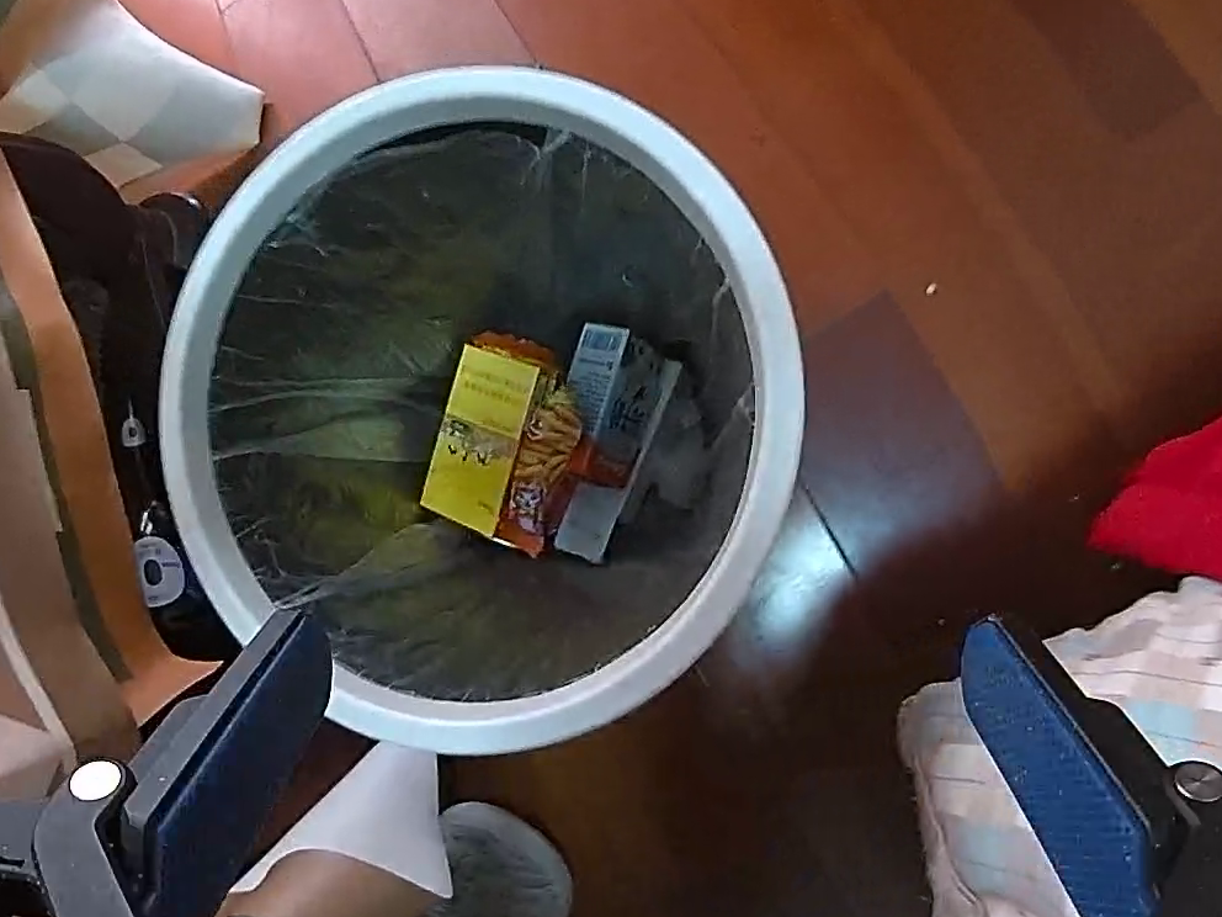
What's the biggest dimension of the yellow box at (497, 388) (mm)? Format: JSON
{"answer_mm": 99}

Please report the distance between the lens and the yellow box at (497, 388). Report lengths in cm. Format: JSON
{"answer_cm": 41.9}

